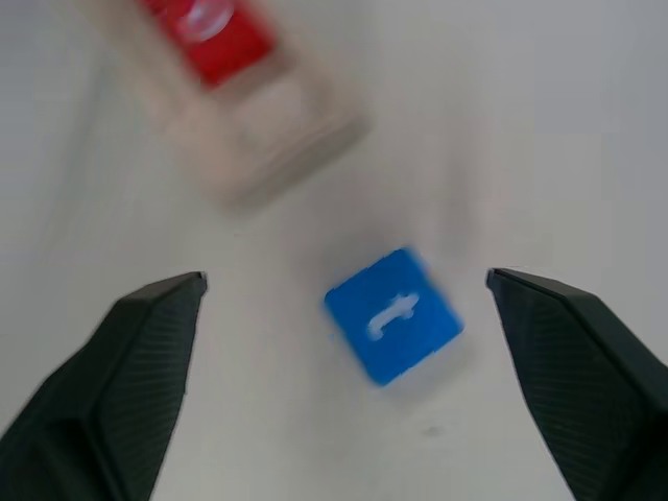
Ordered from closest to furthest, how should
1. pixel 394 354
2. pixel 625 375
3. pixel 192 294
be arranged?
1. pixel 625 375
2. pixel 192 294
3. pixel 394 354

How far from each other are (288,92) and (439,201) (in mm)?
75

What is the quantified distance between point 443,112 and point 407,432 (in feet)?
0.412

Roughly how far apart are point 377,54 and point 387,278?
0.099m

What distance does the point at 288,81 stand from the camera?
0.167 m

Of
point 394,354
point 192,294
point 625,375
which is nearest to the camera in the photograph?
point 625,375

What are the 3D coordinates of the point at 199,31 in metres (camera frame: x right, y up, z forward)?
(-0.048, 0.082, 0.153)

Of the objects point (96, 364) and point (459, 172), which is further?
point (459, 172)

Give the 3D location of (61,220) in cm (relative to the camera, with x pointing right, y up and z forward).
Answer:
(-11.1, 1.2, 16.9)

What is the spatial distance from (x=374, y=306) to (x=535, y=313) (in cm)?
6.0

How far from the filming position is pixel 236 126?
0.533ft

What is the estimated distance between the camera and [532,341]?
0.271 ft

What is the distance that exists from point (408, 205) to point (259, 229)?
59mm

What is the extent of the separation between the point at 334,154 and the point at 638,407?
0.133m

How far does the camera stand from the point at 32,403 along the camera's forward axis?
59 mm

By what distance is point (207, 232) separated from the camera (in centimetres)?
16.2

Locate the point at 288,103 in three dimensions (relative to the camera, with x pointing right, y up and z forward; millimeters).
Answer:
(-16, 59, 166)

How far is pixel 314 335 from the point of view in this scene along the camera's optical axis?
14.7 cm

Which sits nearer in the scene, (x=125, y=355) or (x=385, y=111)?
(x=125, y=355)

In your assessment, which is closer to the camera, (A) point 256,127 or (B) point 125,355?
(B) point 125,355

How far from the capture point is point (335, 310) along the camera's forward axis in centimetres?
13.8

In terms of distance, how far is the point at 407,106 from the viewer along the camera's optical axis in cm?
17.2

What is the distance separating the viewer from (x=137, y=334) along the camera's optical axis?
0.066m
